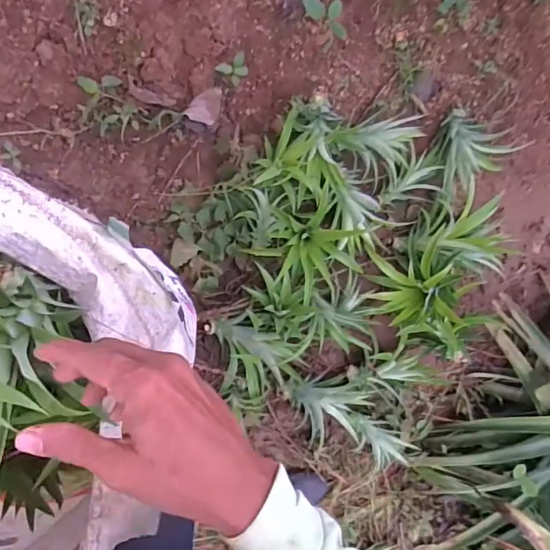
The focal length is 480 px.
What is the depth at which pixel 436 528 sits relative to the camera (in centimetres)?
133.4

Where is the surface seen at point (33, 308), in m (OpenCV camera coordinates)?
(-0.233, 0.033, 0.464)

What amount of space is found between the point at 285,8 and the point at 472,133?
48.1cm

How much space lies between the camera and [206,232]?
1.06m

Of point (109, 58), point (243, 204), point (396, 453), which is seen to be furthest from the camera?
point (396, 453)

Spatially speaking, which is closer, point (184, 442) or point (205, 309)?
point (184, 442)

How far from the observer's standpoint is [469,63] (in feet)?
3.68

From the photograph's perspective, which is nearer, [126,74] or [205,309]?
[126,74]

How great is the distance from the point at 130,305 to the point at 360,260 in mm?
789

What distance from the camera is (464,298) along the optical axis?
51.68 inches

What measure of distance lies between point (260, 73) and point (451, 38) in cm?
44.2

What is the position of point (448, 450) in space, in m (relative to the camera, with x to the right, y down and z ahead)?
(0.446, 0.450, 1.236)

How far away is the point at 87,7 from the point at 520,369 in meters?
1.20

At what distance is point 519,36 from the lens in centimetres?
110.8

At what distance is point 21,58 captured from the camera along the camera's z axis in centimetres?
86.1

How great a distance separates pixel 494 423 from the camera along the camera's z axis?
117.7cm

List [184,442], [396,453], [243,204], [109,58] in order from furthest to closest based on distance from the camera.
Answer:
[396,453] > [243,204] > [109,58] > [184,442]

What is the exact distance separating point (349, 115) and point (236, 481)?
0.92 m

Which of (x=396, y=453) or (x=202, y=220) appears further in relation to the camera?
(x=396, y=453)

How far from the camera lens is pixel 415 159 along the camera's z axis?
1148 mm

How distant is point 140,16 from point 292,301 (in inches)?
24.93

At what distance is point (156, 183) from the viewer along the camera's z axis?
103.0cm

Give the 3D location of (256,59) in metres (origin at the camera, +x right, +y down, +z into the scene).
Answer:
(-0.037, -0.439, 0.980)
